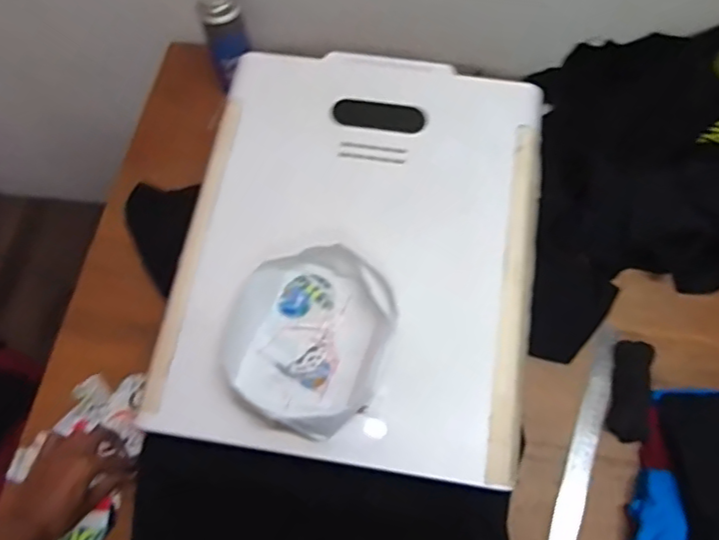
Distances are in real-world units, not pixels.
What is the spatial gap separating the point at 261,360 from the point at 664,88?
0.66 m

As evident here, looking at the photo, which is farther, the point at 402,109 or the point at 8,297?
the point at 8,297

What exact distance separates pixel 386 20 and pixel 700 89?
1.633 ft

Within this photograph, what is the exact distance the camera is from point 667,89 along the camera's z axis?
810 millimetres

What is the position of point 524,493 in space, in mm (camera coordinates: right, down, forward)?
(206, 278, 731)

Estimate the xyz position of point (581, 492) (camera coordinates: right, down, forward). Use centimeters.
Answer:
(27.8, 27.8, 73.6)

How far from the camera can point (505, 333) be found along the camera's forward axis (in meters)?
0.63

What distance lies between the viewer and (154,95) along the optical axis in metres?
0.97

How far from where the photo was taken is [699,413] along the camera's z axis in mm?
715

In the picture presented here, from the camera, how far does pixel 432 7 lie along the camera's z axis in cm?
98.7

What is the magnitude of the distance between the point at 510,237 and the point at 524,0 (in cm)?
49.6

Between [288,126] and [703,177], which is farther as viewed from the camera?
[703,177]

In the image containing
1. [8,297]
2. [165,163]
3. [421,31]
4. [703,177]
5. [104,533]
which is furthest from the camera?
[8,297]

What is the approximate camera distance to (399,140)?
2.426ft

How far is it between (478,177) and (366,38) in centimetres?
44.5

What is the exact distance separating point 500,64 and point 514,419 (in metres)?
0.66

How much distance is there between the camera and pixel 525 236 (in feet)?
2.27

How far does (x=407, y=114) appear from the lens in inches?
29.72

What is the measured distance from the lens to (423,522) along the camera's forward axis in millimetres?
703

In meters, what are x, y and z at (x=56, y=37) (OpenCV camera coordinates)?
(-0.740, -0.567, 1.435)

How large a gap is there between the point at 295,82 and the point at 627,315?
1.812 feet

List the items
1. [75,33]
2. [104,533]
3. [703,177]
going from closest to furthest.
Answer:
[104,533], [703,177], [75,33]
